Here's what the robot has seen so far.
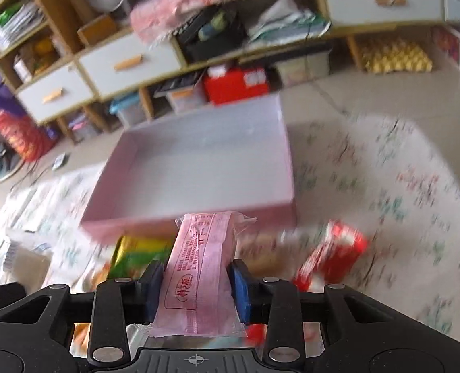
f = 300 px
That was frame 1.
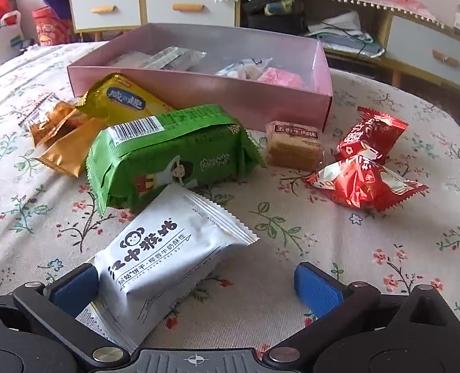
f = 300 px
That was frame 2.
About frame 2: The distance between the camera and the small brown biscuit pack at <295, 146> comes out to 211 millimetres.
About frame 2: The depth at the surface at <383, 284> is 150 millimetres.
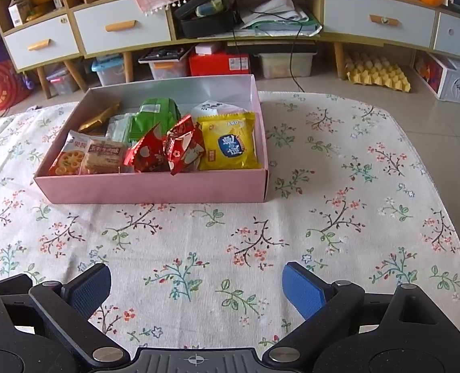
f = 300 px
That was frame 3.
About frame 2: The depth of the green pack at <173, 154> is 168 millimetres.
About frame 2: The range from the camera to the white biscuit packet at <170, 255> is 122 millimetres.
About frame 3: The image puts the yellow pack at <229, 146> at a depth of 291 millimetres.
